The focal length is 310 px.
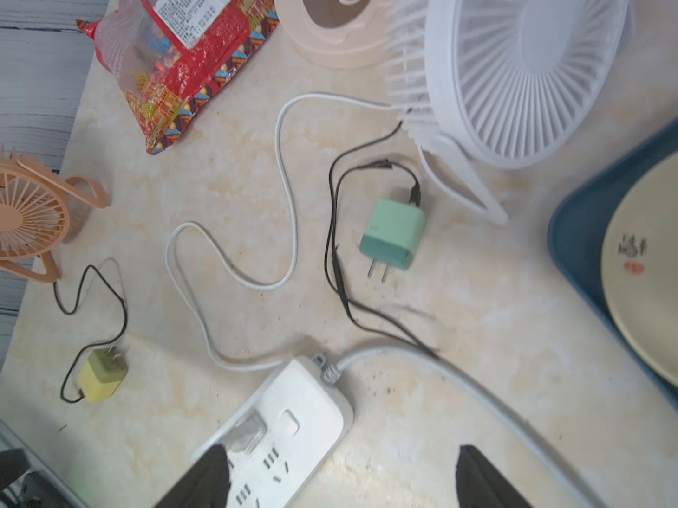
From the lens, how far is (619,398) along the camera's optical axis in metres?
0.190

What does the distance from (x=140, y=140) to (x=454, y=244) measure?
431 mm

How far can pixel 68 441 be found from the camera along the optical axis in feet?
1.338

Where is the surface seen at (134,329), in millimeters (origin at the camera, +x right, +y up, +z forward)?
(-253, -88, 387)

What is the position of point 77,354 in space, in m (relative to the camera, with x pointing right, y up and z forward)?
(-0.358, -0.129, 0.428)

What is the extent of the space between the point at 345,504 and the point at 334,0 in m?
0.421

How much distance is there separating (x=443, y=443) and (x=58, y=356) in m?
0.524

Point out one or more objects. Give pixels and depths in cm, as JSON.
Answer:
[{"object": "teal adapter", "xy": [392, 234], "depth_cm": 24.7}, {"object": "small white fan", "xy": [520, 64], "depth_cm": 17.3}]

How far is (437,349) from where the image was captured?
23.9 cm

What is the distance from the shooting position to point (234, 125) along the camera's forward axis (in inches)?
14.40

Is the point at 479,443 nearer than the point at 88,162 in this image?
Yes

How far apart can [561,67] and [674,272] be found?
0.131 metres

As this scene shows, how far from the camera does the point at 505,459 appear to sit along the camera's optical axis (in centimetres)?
21.0

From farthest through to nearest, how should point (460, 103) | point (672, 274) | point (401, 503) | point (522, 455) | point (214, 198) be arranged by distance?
point (214, 198) → point (401, 503) → point (522, 455) → point (672, 274) → point (460, 103)

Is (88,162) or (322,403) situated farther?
(88,162)

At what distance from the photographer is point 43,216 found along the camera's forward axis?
0.414 metres

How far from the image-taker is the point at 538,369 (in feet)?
0.690

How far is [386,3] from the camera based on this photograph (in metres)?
0.280
